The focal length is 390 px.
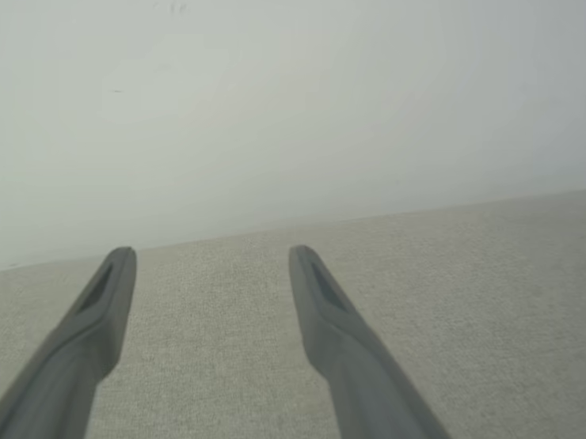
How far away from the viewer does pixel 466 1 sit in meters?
0.56

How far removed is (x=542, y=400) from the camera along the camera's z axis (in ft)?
0.76

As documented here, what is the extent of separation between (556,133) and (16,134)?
837 millimetres

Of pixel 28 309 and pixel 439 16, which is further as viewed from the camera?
pixel 439 16

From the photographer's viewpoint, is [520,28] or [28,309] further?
[520,28]

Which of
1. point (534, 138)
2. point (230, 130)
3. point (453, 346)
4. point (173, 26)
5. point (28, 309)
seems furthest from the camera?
point (534, 138)

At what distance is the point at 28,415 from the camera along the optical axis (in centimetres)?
5.5

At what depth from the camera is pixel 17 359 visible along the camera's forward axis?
26.2 cm

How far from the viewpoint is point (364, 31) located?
551 mm

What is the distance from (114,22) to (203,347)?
1.487ft

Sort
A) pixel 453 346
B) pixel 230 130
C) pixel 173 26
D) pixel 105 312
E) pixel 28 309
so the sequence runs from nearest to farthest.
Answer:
pixel 105 312 < pixel 453 346 < pixel 28 309 < pixel 173 26 < pixel 230 130

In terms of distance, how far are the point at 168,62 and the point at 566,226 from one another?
50.3 centimetres

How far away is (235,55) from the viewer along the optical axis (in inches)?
20.99

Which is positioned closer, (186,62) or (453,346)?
(453,346)

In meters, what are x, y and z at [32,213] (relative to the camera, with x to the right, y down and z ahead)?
(-0.427, -0.010, 0.576)

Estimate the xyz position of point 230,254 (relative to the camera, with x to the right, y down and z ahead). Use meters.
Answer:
(-0.065, 0.036, 0.402)

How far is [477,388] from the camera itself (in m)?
0.24

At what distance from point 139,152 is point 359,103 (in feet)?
1.10

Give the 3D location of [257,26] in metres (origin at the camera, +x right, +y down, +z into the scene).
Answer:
(-0.047, -0.261, 0.524)

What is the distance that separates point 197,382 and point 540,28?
2.152ft

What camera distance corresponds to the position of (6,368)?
0.25 m

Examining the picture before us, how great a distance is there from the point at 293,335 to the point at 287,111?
385 mm

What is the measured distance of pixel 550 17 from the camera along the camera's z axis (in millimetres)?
590
